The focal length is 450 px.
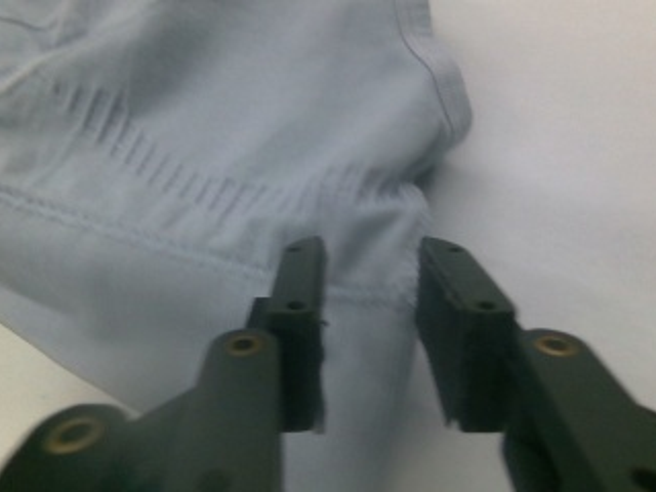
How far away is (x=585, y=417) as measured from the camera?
0.05 m

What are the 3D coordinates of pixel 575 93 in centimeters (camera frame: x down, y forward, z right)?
(-6.7, 19.3, 10.8)

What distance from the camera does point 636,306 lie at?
0.447 ft

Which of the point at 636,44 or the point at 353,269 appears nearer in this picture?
the point at 353,269

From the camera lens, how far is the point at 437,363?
85mm

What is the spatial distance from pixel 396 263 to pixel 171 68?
0.412ft

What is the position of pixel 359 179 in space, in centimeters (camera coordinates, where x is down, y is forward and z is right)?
(-2.1, 13.8, 1.0)

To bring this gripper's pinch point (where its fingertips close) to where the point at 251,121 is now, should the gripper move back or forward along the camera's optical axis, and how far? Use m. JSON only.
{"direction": "forward", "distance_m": 0.055}

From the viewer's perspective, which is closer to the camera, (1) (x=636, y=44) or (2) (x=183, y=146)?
(2) (x=183, y=146)

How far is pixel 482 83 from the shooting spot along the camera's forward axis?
20.4cm

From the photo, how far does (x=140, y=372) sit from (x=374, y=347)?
6.8cm

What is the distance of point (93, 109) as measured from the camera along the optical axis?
0.566ft

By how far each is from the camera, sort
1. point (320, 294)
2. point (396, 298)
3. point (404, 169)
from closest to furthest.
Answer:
point (320, 294) < point (396, 298) < point (404, 169)

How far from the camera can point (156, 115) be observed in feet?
0.57

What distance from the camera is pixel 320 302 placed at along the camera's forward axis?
3.24 inches

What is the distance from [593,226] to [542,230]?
0.02 metres

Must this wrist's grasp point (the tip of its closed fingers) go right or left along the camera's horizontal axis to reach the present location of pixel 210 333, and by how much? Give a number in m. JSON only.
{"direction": "left", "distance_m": 0.042}

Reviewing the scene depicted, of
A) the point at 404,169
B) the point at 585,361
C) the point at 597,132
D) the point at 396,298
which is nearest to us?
the point at 585,361

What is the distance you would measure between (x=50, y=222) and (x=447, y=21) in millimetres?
210

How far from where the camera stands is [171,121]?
6.76 inches

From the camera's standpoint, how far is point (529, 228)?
15.7cm

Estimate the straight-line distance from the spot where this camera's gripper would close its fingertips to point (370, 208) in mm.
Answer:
23

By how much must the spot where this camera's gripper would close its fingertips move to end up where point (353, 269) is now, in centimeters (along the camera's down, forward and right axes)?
(0.0, 0.6, -0.3)

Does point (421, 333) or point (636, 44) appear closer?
point (421, 333)

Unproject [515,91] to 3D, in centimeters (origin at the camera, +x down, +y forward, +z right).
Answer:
(-6.9, 19.8, 8.4)

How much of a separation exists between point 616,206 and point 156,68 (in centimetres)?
18.1

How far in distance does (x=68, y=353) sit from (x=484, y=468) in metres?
0.13
